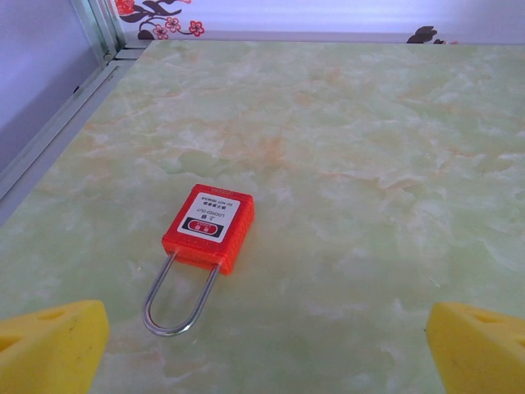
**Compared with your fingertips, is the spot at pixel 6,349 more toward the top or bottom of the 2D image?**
bottom

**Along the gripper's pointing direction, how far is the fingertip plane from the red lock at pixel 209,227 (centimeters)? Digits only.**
7.8

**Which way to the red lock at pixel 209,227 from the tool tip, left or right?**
left

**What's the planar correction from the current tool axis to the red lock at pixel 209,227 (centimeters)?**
left 3.2, then down 3.0

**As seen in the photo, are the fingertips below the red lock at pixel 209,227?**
yes

